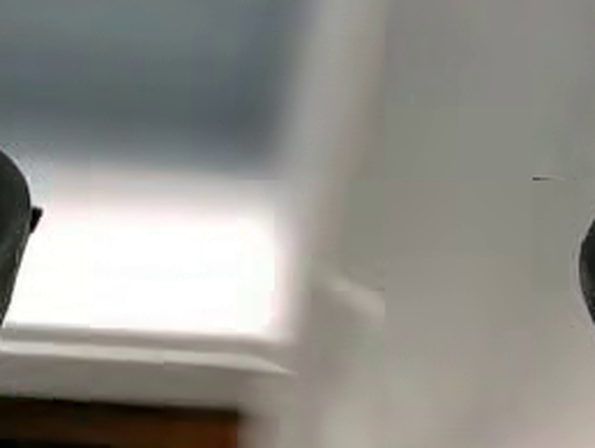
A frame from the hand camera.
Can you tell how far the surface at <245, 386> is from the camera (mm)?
Looks like 334 mm.
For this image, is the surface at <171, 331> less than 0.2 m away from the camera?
No.
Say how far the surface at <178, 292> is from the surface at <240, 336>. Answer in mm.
About 36 mm, straight-line.
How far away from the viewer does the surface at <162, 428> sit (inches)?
Somewhere near 13.4 in.
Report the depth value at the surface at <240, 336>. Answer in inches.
It's roughly 13.3 in from the lens.
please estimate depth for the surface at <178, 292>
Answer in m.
I'd estimate 0.359 m.
